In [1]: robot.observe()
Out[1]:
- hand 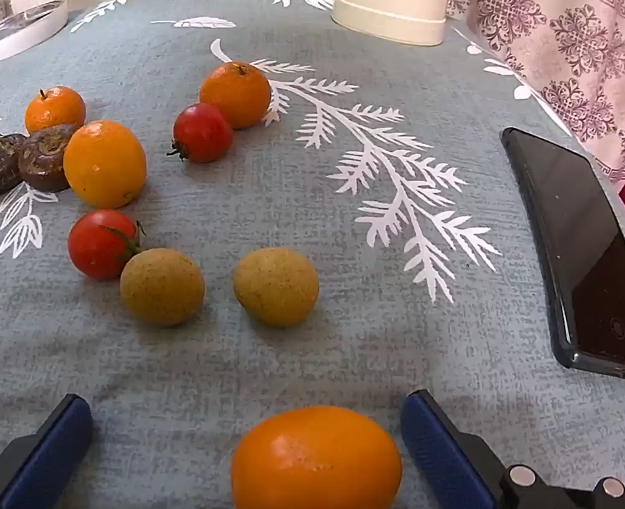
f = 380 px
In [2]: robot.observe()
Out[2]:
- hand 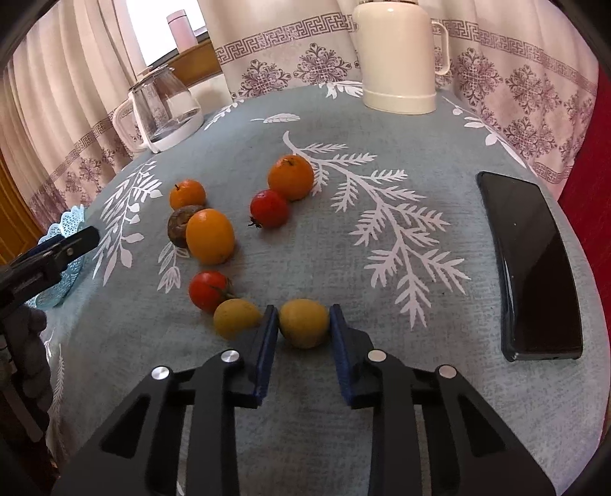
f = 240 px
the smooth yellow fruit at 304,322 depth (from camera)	0.11 m
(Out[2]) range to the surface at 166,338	0.14 m
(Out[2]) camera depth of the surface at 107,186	0.40 m
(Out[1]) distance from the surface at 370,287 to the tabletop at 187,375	0.07 m
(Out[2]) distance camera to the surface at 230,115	0.42 m
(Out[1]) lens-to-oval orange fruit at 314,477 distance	0.07 m
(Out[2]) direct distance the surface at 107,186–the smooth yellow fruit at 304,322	0.58 m
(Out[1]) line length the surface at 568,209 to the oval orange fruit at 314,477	0.19 m
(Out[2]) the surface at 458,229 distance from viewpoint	0.14 m
